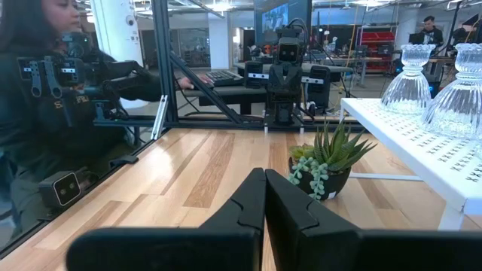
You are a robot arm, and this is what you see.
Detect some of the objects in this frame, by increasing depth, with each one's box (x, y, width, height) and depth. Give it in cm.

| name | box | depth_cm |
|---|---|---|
| white metal shelf | [341, 99, 141, 130] | 19.1 |
| clear glass jar | [420, 44, 62, 95] | 25.6 |
| clear glass jar | [381, 44, 54, 70] | 34.3 |
| potted succulent plant | [288, 122, 88, 78] | 37.0 |
| black keyboard | [206, 71, 38, 16] | 120.3 |
| computer monitor | [377, 44, 16, 11] | 383.3 |
| computer monitor | [355, 45, 13, 13] | 388.0 |

